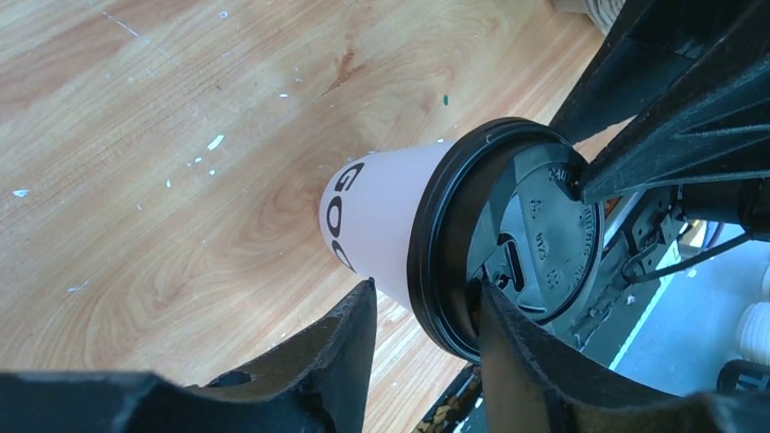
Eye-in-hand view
In a mirrored copy of the camera image, which side of the white cup seen at (377, 187) would the black lid seen at (506, 227) appear on: right or left?
A. right
B. left
B

If the image's left-right axis were reversed, which side of the black lid seen at (506, 227) would the white cup seen at (377, 187) be on: right or left?
A. right
B. left
A

